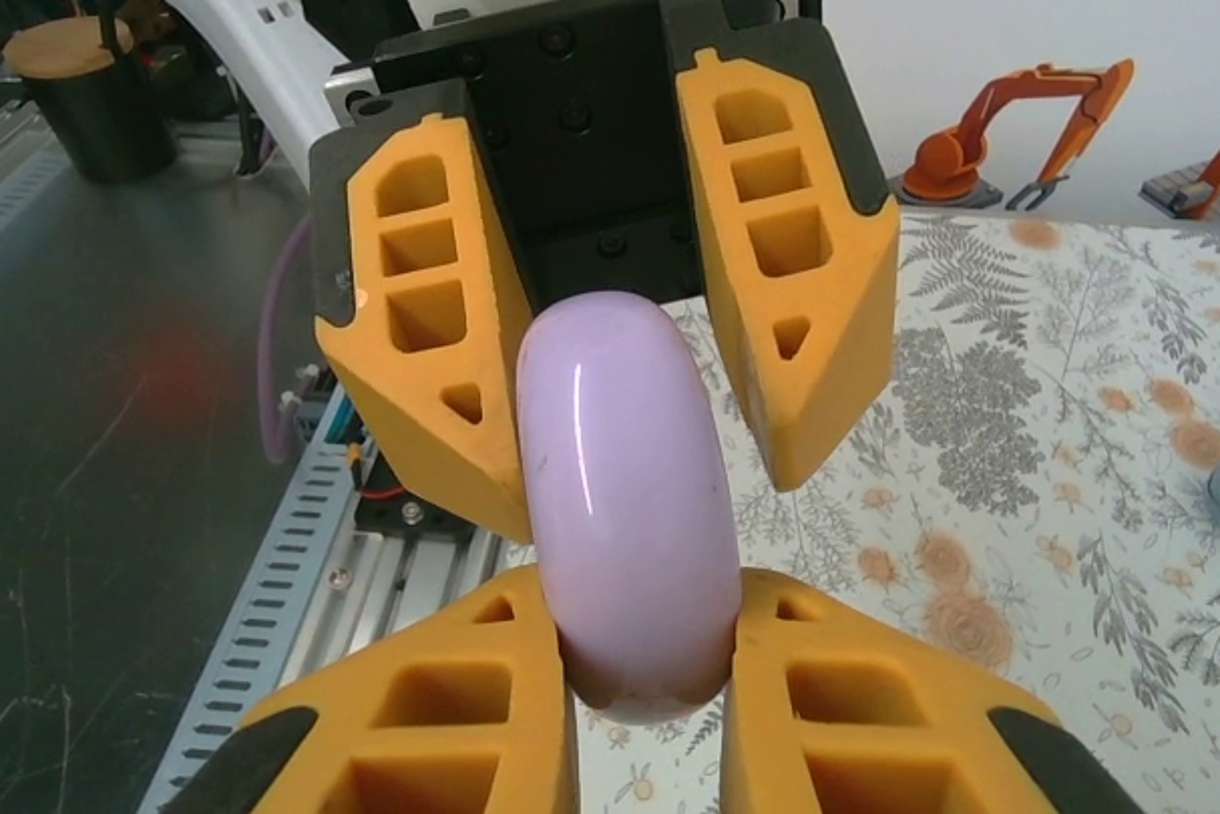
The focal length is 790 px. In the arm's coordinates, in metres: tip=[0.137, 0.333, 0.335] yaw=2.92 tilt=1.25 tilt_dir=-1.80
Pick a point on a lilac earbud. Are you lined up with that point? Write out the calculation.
Lilac earbud: at (624, 461)
Spot straight below the gripper: (650, 618)
Offset right in the image ≈ -0.003 m
Offset up in the image ≈ 0.001 m
Image right, in the arm's axes = (cos(yaw), sin(yaw)) = (cos(2.92), sin(2.92)) = (-0.976, 0.220)
Image up, in the arm's axes = (-sin(yaw), cos(yaw)) = (-0.220, -0.976)
Move = offset right * image right + offset up * image up = -0.003 * (-0.976, 0.220) + 0.001 * (-0.220, -0.976) = (0.003, -0.002) m
Goal = tip + move = (0.137, 0.333) + (0.003, -0.002) = (0.140, 0.331) m
Distance to move = sqrt(0.003^2 + (-0.002)^2) = 0.004 m
Lined up (within 0.02 m)? 0.004 < 0.02, so yes
